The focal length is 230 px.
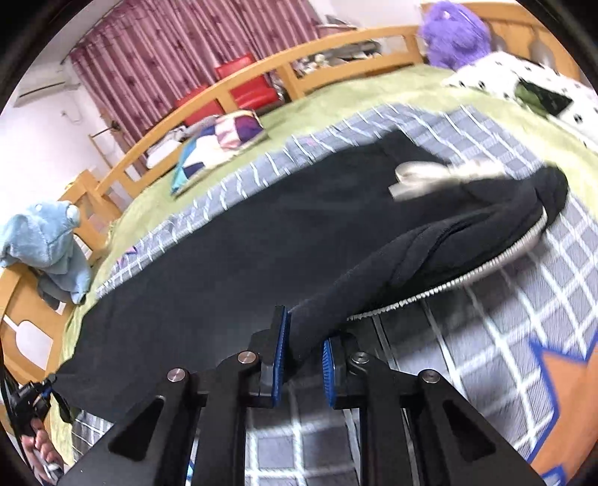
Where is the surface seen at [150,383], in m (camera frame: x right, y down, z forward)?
(-0.185, 0.156, 0.202)

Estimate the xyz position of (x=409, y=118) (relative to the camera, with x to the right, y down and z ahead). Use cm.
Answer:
(21.0, -27.0, 36.4)

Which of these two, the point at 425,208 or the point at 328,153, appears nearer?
the point at 425,208

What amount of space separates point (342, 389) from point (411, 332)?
11.4cm

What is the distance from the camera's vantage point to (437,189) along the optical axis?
0.655 feet

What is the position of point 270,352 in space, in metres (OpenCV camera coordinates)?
(-0.012, 0.037, 0.081)

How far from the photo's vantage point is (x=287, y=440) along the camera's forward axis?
0.136 meters

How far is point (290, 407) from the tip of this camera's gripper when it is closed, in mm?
86

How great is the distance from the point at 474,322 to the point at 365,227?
130mm

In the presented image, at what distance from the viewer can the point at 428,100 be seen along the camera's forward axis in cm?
45.3

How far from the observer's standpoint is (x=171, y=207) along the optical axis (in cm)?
62.2

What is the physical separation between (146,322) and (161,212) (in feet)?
1.561

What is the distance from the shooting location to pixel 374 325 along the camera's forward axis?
0.572ft

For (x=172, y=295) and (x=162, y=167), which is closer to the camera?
(x=172, y=295)

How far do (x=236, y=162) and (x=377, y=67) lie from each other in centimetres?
82.3

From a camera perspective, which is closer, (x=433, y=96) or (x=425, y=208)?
(x=425, y=208)

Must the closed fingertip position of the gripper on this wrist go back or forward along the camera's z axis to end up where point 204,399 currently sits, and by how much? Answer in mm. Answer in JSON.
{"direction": "back", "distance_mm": 68}

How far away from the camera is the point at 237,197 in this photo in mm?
404

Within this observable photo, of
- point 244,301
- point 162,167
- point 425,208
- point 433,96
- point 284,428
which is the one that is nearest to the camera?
point 284,428

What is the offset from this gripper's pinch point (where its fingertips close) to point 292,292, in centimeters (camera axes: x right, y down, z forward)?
(-1.1, -0.3, 7.4)

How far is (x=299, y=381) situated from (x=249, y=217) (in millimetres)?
253

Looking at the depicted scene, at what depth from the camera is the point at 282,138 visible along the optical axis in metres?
0.580

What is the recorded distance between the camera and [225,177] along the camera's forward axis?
555mm

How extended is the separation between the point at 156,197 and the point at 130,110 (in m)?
1.824

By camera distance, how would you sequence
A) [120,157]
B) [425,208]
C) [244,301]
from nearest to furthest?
[425,208], [244,301], [120,157]

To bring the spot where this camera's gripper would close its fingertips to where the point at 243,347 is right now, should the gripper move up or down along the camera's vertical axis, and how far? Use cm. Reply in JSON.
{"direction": "down", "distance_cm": 4.7}

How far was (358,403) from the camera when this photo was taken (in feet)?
0.213
